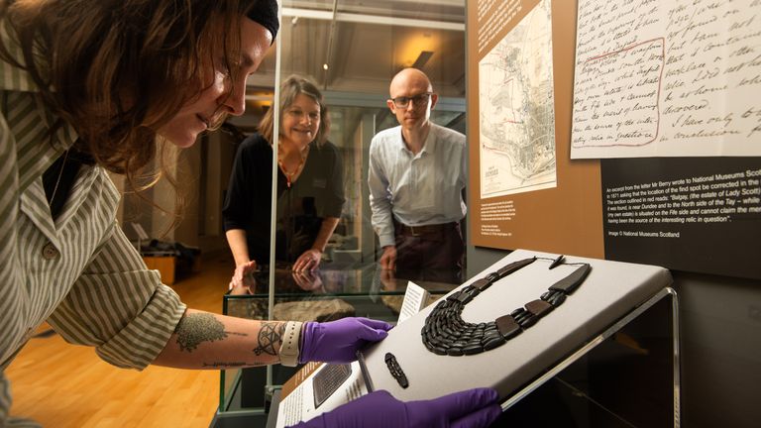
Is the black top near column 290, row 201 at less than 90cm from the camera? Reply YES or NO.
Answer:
NO
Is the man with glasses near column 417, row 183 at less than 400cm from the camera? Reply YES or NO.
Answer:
YES
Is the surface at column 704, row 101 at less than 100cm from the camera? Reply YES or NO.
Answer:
YES
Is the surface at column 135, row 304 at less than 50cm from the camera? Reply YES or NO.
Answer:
NO
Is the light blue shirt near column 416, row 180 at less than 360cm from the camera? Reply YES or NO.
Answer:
YES
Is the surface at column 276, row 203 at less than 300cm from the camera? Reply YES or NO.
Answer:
YES
